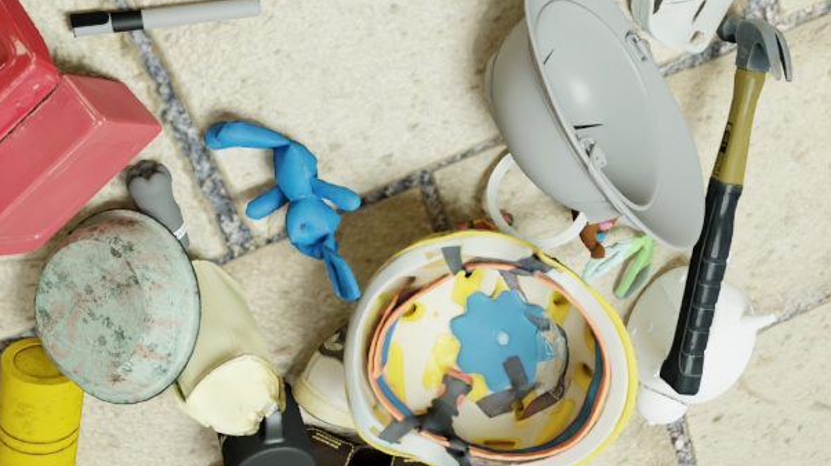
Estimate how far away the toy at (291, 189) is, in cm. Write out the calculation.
Edges: (205, 141), (351, 270)
True size ~ 16.1 cm
Size in pixels = sqrt((351 - 205)**2 + (270 - 141)**2) = 195 px
Focal length ~ 1270 px
Depth = focal length * true size / size in pixels = 1270 * 16.1 / 195 = 104.9 cm
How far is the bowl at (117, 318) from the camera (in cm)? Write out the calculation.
Edges: (117, 209), (117, 403)
True size ~ 15.4 cm
Size in pixels = 403 - 209 = 194 px
Depth = focal length * true size / size in pixels = 1270 * 15.4 / 194 = 100.8 cm
